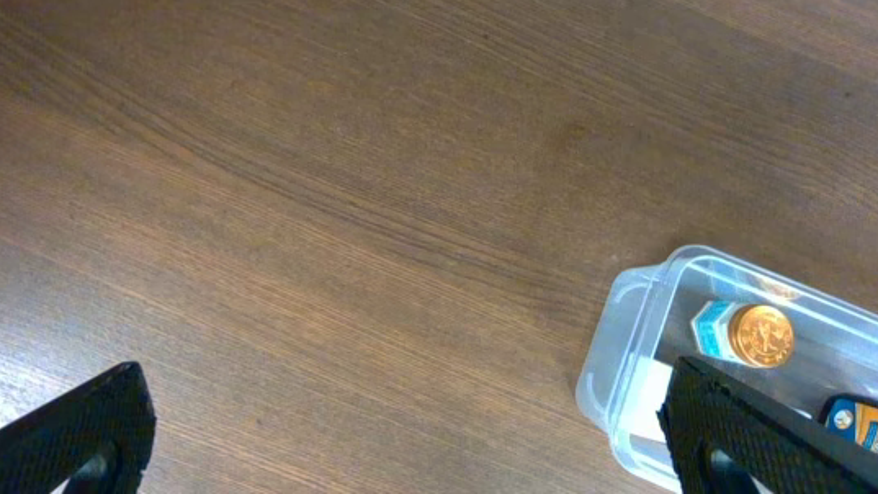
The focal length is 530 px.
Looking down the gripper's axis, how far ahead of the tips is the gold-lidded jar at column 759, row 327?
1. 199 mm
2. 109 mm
1
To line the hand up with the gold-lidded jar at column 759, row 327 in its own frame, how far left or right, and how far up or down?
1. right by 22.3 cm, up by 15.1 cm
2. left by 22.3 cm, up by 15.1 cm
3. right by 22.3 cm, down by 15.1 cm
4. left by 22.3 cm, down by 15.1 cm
3
